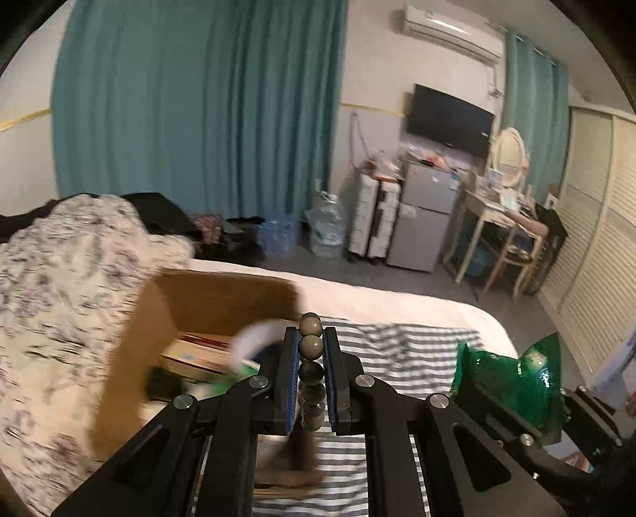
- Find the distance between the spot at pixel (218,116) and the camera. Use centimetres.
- 157.1 cm.
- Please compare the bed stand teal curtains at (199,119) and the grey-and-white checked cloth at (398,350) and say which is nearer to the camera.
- The grey-and-white checked cloth is nearer the lens.
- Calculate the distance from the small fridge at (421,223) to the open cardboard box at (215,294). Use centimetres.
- About 156.4 cm.
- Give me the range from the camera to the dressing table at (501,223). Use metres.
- The dressing table at (501,223) sits about 1.311 m away.
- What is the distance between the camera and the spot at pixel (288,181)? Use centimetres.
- The depth is 201.9 cm.
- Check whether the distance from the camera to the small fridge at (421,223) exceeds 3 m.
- no
